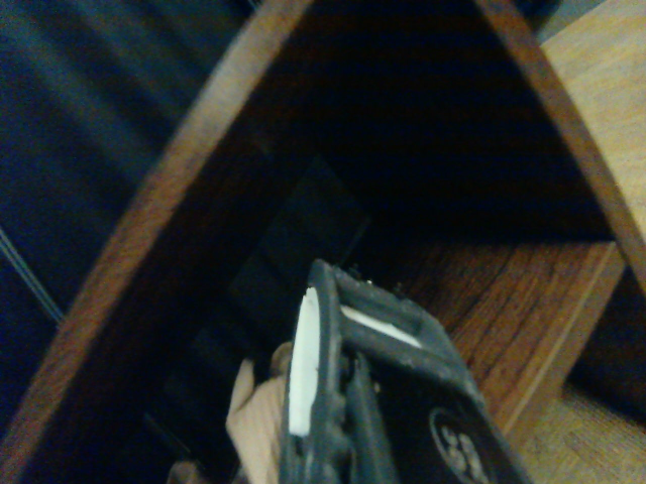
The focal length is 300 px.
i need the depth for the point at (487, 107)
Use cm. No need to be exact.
Approx. 13 centimeters
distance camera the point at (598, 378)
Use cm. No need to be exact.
Approx. 19 centimeters
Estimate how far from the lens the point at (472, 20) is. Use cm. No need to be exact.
Approx. 11 centimeters
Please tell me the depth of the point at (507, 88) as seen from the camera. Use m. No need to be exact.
Approx. 0.12 meters
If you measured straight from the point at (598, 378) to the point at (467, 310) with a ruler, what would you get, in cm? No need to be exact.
Approx. 11 centimeters
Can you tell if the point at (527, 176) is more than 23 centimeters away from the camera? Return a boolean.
False
